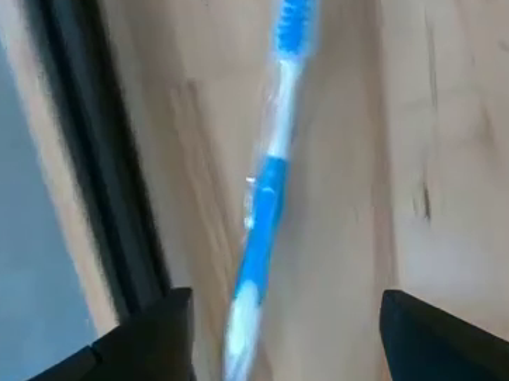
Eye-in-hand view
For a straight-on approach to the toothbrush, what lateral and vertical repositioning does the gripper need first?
0.4 cm to the right and 6.6 cm up
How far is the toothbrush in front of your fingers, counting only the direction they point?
6.4 cm
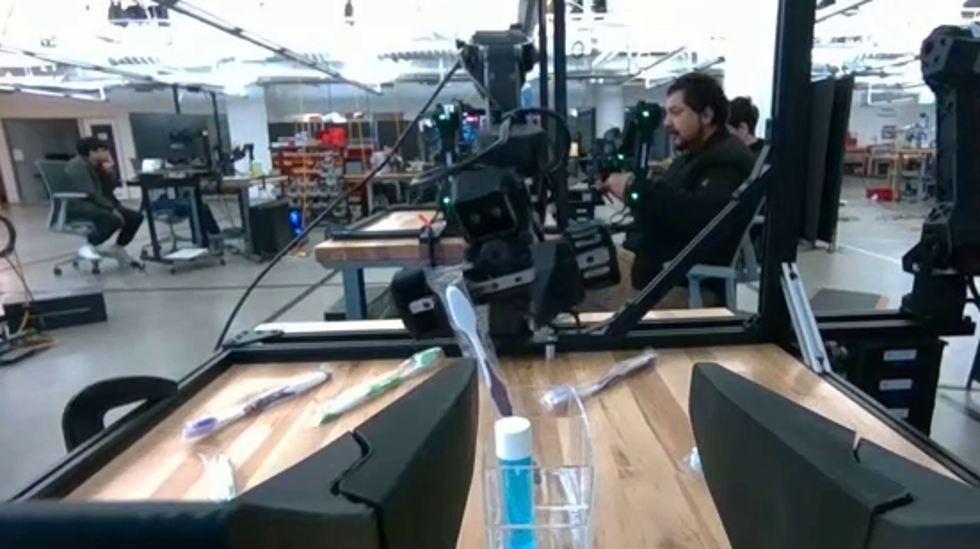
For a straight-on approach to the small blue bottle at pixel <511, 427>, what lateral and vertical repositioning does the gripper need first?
2.7 cm to the left and 14.7 cm down
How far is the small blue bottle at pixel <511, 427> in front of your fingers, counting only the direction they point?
21.9 cm
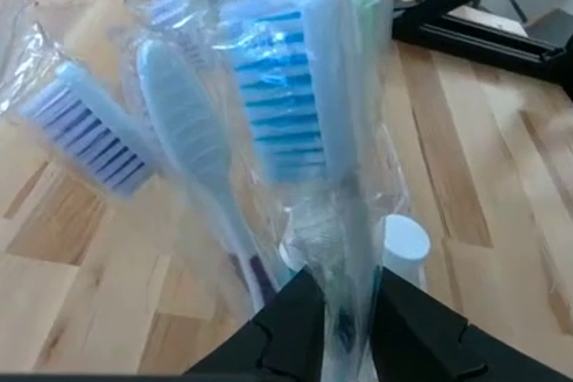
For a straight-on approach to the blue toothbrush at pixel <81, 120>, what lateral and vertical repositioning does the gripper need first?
5.8 cm to the left and 4.2 cm up
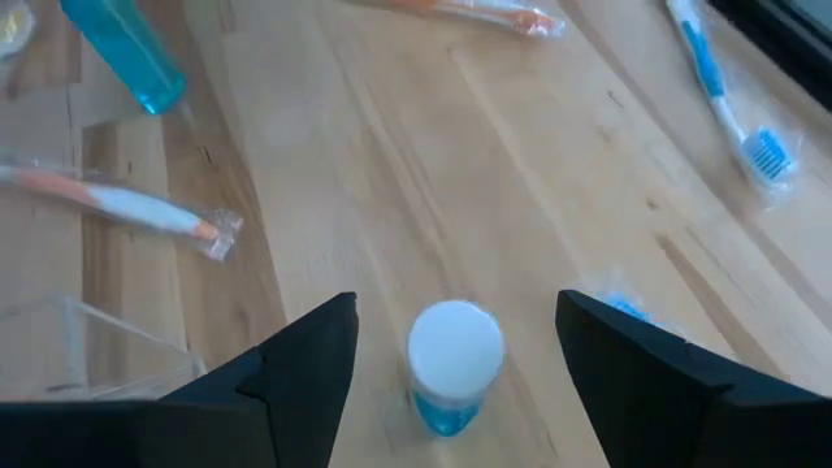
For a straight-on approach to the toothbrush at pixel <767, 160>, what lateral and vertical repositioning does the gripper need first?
16.1 cm to the right and 1.7 cm up
